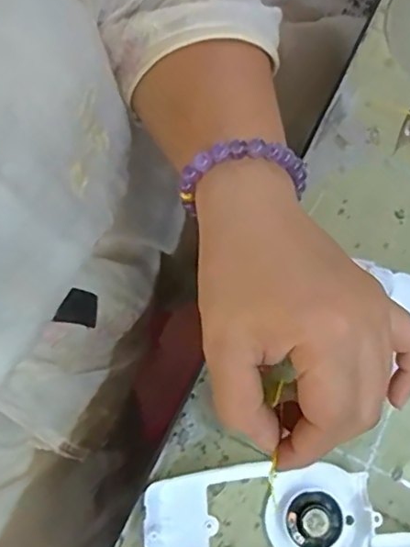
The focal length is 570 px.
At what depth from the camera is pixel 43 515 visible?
15.84 inches

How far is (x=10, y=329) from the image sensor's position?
30.1cm

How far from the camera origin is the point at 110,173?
33.7 cm

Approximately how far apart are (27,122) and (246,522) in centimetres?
21.7

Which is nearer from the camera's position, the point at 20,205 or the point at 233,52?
the point at 20,205

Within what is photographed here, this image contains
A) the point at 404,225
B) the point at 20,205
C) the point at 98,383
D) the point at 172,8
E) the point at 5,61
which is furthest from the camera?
the point at 98,383

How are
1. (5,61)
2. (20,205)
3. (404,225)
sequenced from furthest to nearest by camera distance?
(404,225), (20,205), (5,61)

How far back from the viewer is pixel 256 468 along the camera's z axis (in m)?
0.28

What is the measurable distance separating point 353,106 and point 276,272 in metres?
0.17

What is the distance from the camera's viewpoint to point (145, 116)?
0.34 metres

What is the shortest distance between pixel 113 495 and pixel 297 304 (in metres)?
0.31

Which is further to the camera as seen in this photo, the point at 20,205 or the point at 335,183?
the point at 335,183

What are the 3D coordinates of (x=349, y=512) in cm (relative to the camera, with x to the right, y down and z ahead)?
(7.3, 12.1, 27.9)

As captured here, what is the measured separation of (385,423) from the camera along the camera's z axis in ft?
0.98

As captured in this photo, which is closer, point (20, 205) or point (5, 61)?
point (5, 61)

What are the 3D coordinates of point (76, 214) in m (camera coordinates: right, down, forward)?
(-0.067, -0.031, 0.303)

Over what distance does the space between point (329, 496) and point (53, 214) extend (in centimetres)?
19.9

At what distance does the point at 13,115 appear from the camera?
242mm

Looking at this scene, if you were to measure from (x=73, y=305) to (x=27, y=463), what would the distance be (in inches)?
5.53

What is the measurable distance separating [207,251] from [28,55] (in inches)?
4.17

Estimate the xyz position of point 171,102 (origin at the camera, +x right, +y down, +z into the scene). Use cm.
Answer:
(-1.6, -8.2, 28.0)

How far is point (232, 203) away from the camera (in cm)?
24.2

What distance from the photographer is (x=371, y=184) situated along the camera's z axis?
33.9 centimetres
